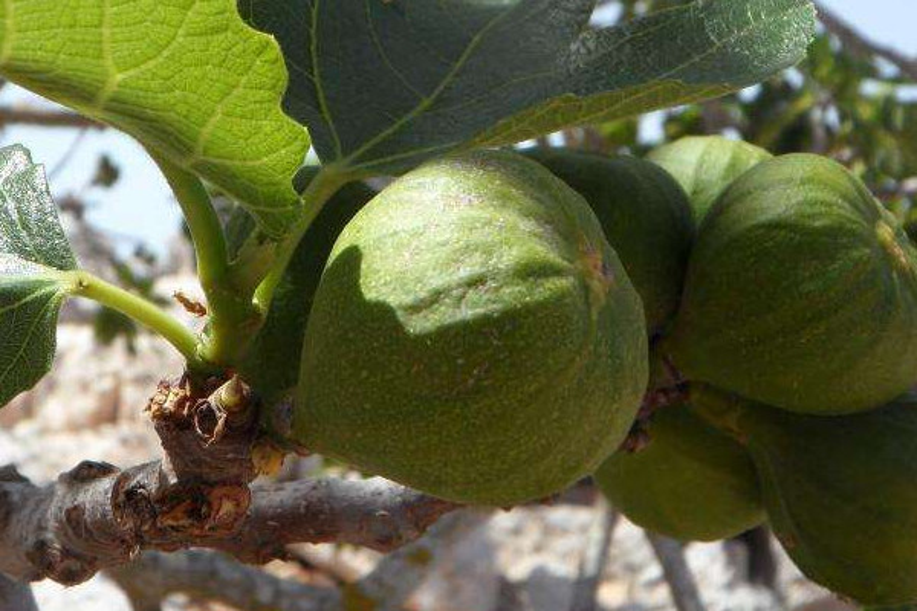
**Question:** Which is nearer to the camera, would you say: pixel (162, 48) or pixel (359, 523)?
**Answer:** pixel (162, 48)

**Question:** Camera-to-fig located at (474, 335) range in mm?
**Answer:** 266

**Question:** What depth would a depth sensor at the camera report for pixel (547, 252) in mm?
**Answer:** 271

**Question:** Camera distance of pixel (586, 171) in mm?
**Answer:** 342

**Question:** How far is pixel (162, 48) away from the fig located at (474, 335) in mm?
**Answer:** 56

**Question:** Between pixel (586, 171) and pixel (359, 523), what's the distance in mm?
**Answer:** 79

